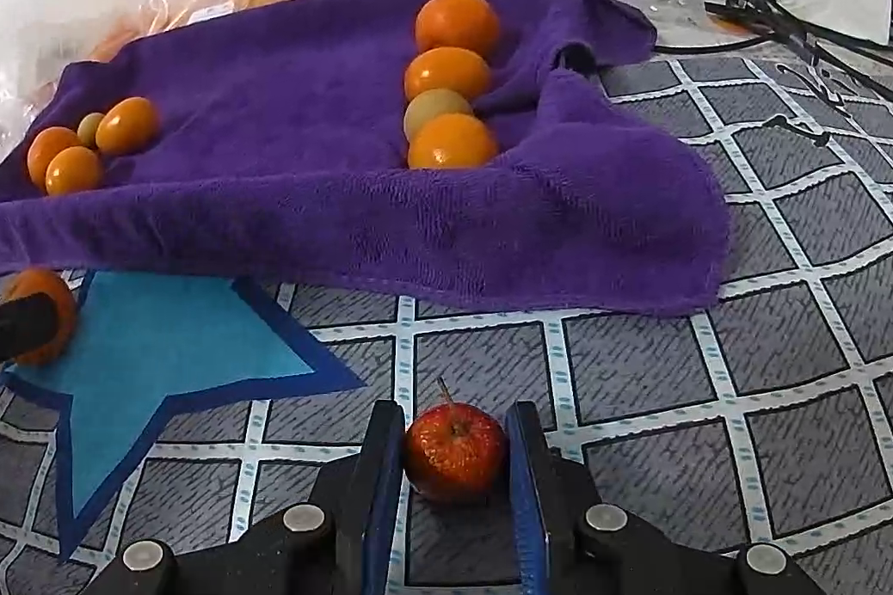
Toward the purple towel @ column 518, row 238, does the small red apple need to move up or down in the image? up
Does the small red apple span more than 0.01 m in width? yes
When the small red apple is moved over to the larger orange @ column 451, row 141, does it end up farther from the camera or closer to it? farther
With respect to the image's vertical axis, is the purple towel @ column 518, row 238 displaced down or up from the larger orange @ column 451, row 141? down
